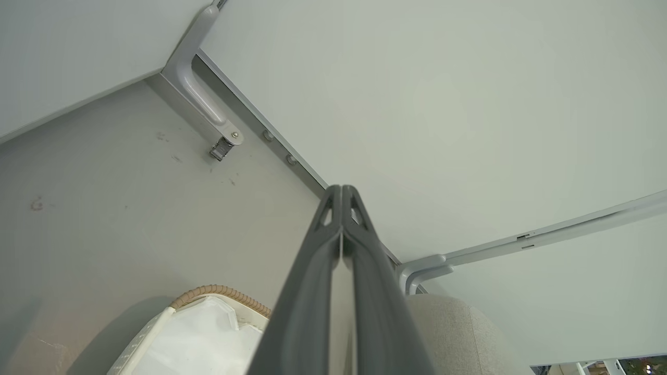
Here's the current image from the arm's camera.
**Question:** Estimate the depth separation of the spot at [567, 174] relative to the spot at [479, 38]. Use cm. Answer in JSON.
**Answer:** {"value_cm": 13.4}

**Question:** Looking at this photo, what's the depth of the spot at [255, 36] in cm? Answer in JSON.
**Answer:** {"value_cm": 54.6}

**Question:** Checking: how far is the spot at [368, 192] from my camera right now in cm? Answer in JSON.
**Answer:** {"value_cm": 76.1}

